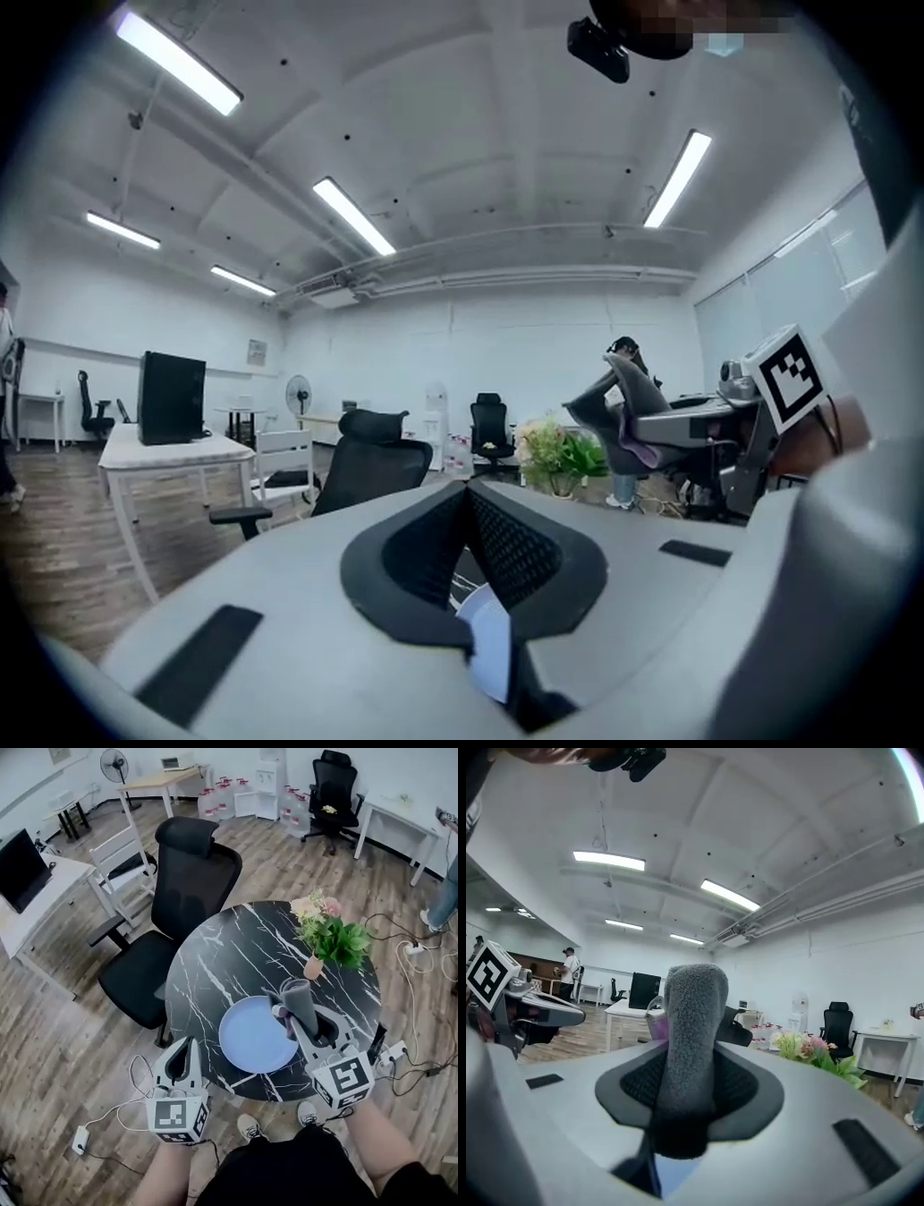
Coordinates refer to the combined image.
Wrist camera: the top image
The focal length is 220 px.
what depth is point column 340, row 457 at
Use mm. About 901 millimetres from the camera.
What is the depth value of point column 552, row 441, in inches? Roughly 18.5 inches from the viewpoint.
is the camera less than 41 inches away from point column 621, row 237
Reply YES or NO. NO
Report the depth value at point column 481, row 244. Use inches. I'd estimate 121.6 inches.
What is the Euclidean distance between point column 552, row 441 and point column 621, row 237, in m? Around 3.783 metres, point to point.
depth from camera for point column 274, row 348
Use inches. Estimated at 163.1 inches.
